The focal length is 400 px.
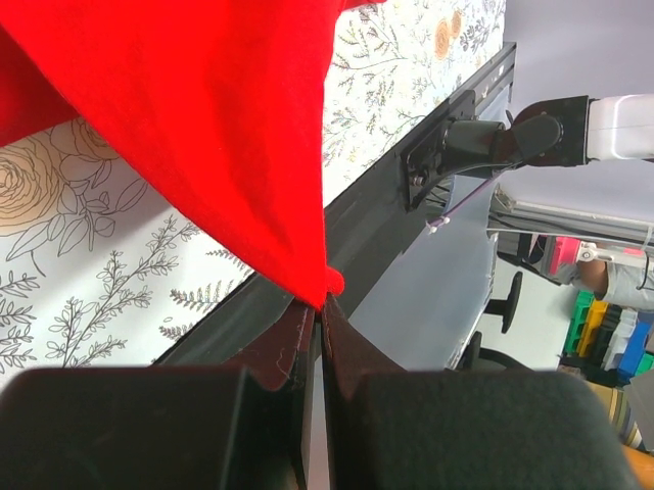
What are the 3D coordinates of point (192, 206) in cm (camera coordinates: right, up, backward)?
(-3.9, 1.3, -12.4)

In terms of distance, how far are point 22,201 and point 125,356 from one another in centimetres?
8.8

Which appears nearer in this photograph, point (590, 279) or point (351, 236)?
point (351, 236)

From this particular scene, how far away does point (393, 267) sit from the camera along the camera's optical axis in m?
0.44

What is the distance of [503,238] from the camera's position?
104.8 cm

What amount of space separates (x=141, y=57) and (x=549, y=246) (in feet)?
5.19

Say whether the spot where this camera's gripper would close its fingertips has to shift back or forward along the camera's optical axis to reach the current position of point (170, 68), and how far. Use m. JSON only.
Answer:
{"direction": "back", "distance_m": 0.021}

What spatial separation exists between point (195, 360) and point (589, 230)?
2.328ft

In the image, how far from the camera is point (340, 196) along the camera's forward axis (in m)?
0.32

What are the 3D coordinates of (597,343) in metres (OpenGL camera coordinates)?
(1.804, -0.614, -2.566)

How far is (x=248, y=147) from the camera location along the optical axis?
0.13 m

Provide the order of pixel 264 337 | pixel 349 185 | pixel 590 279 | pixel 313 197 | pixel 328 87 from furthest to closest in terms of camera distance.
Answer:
pixel 590 279, pixel 349 185, pixel 328 87, pixel 313 197, pixel 264 337

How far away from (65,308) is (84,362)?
2.9cm

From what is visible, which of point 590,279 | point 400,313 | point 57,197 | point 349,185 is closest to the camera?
point 57,197

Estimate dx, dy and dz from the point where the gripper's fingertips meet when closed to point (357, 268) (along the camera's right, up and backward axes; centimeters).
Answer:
(3.7, -0.1, -22.5)

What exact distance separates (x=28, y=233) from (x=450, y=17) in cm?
43.1

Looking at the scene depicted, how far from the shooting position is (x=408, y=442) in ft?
0.10

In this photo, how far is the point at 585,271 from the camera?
1.46 m

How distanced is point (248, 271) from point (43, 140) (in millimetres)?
133

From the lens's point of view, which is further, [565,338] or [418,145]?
[565,338]

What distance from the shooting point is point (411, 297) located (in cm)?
51.5

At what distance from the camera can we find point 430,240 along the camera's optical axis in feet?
1.72

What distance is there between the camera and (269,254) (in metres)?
0.12

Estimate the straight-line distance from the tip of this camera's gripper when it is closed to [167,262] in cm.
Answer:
9.5

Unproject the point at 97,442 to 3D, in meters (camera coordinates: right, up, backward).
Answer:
(-0.017, -0.015, -0.030)

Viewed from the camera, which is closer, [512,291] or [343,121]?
[343,121]

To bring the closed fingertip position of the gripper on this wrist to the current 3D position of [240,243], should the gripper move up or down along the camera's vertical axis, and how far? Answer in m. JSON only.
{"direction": "up", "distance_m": 0.020}
